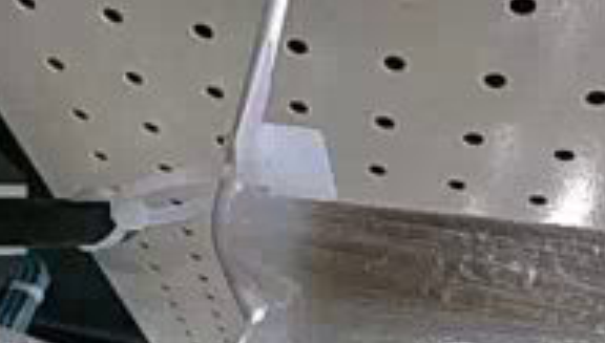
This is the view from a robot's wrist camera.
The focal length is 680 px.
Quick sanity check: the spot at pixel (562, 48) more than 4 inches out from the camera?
Yes

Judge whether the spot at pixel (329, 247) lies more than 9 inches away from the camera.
No

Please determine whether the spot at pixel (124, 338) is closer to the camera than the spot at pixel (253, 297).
No

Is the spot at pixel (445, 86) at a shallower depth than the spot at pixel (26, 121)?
Yes

